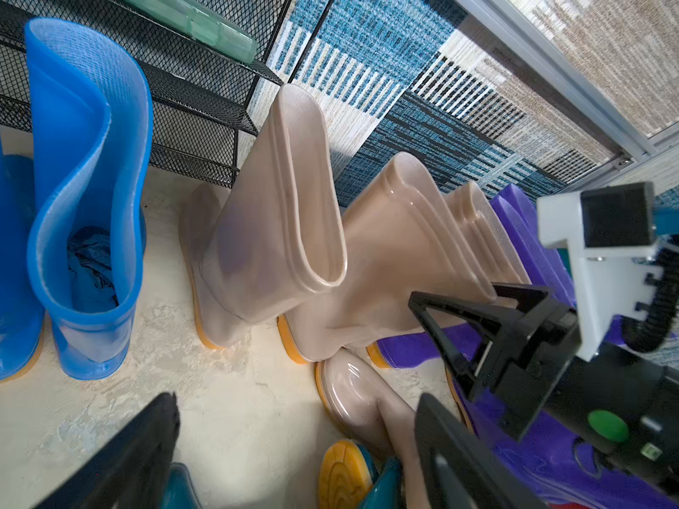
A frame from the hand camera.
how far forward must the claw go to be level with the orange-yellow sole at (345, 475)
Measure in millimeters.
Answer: 112
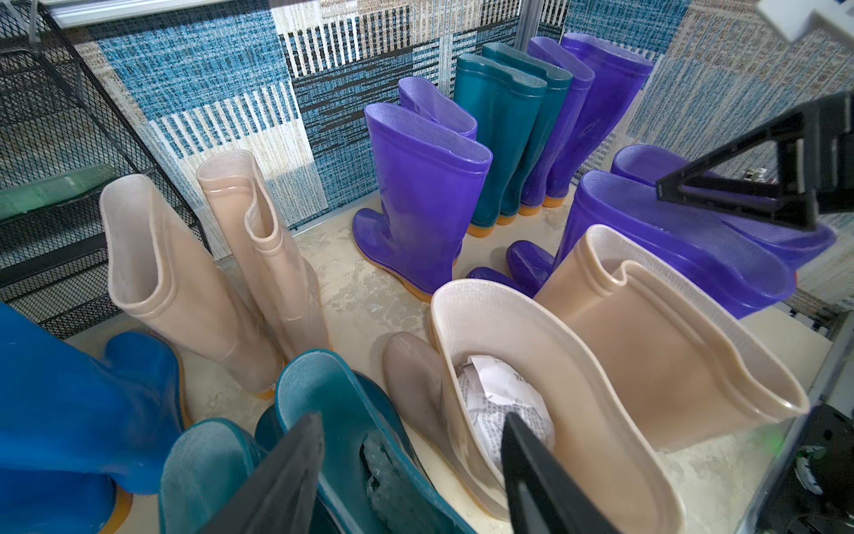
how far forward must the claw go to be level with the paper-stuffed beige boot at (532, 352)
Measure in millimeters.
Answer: 104
